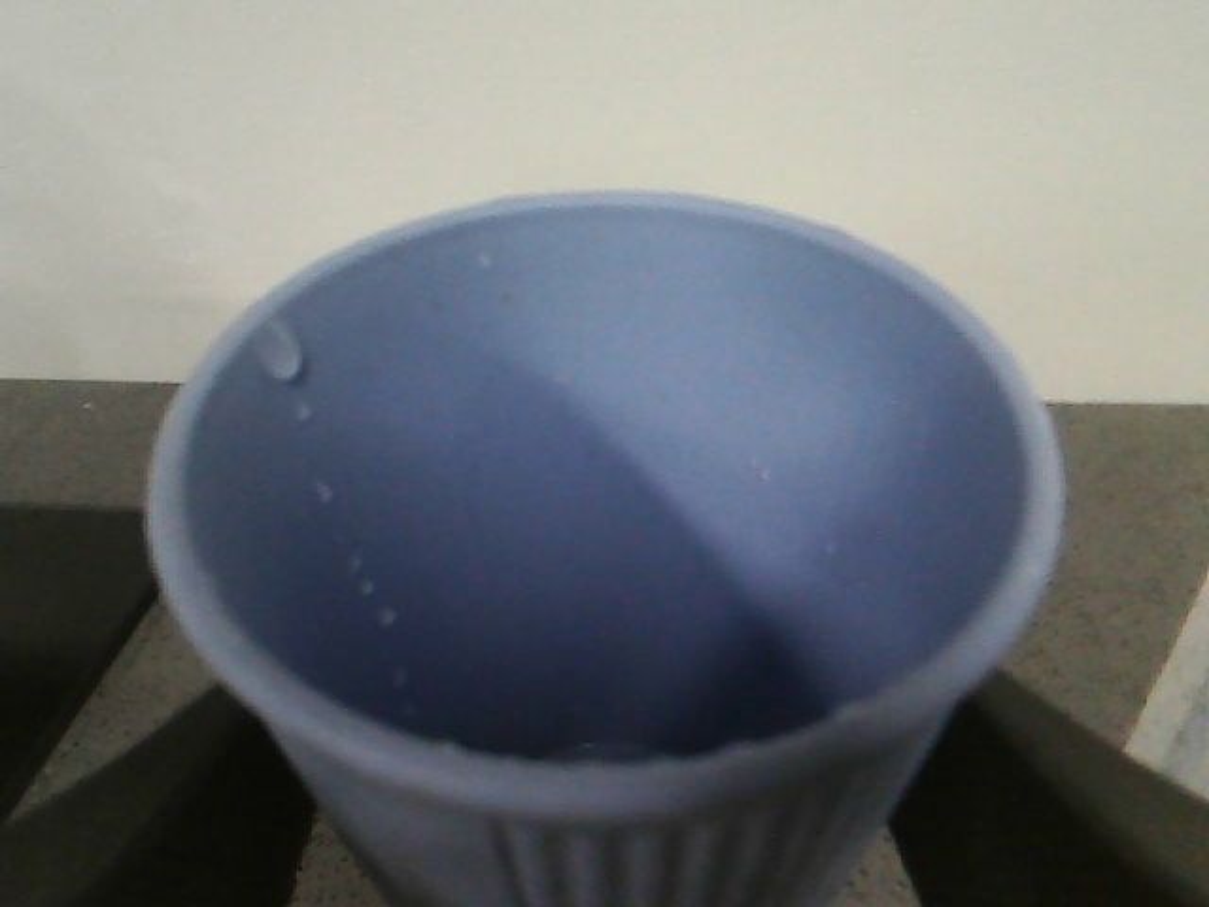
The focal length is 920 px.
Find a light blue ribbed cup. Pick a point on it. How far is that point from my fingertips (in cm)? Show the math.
Where the fingertips would meet: pixel (617, 685), depth ≈ 11.7 cm
Light blue ribbed cup: pixel (607, 530), depth ≈ 15.4 cm
Forward = object depth − fingertip depth = 15.4 − 11.7 = 3.7 cm
Right of the fingertips ≈ -0.1 cm
Down from the fingertips ≈ -1.6 cm
Total distance = √(forward² + right² + down²) = √(3.7² + (-0.1)² + (-1.6)²) = 4.0 cm
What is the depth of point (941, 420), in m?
0.101
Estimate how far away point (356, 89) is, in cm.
40.5
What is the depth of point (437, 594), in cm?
14.3
